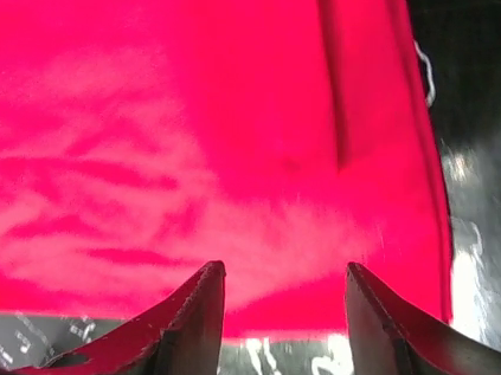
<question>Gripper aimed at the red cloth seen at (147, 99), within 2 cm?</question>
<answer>No.</answer>
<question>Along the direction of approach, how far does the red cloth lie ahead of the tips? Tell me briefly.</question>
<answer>Approximately 4.8 cm.</answer>
